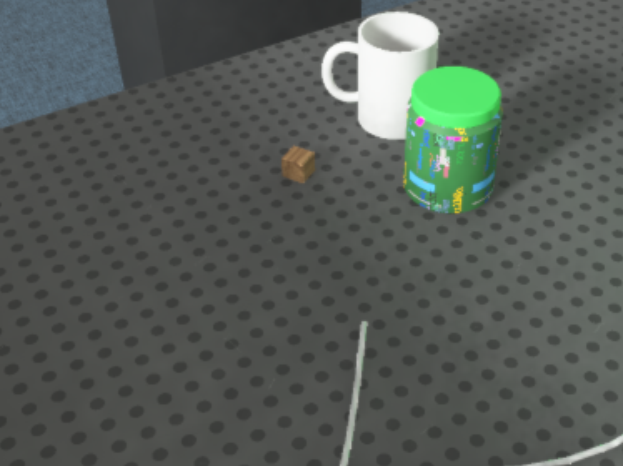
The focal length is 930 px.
the mug at (387, 69) range from camera - 35.5 inches
the cube at (299, 163) distance to camera - 35.2 inches
the jar at (452, 138) vs the surface at (610, 9) farther - the surface at (610, 9)
the surface at (382, 225) depth - 33.8 inches
range to the surface at (463, 195) - 33.3 inches
the surface at (135, 140) depth value - 38.1 inches
straight-line distance the jar at (452, 138) to the mug at (387, 69) - 5.3 inches
